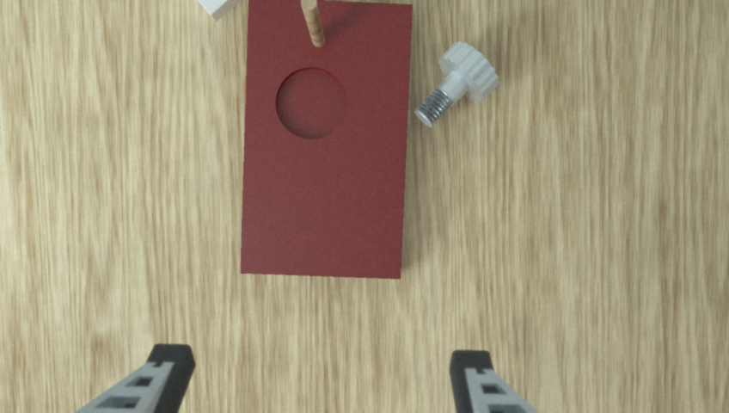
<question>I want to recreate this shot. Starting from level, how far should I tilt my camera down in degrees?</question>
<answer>88</answer>
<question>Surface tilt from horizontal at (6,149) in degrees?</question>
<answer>0</answer>
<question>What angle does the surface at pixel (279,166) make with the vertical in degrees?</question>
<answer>90</answer>
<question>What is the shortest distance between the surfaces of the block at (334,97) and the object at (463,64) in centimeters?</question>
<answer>0.4</answer>
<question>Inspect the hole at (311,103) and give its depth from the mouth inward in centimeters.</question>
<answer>0.6</answer>
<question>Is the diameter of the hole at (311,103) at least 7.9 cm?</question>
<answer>nope</answer>
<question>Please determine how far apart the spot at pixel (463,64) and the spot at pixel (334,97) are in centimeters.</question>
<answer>8.3</answer>
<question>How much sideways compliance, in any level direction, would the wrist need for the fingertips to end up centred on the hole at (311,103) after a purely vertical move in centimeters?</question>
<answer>9.9</answer>
